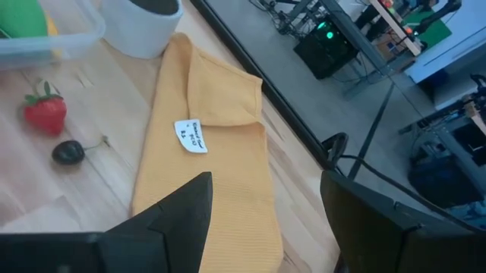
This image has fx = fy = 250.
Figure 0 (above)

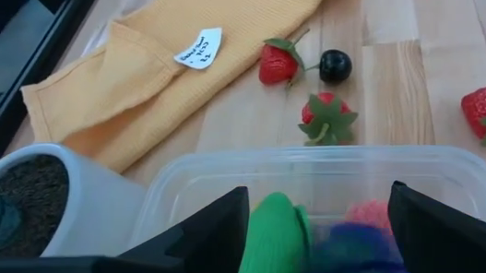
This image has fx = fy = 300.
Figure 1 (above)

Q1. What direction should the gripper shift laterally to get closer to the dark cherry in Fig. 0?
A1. left

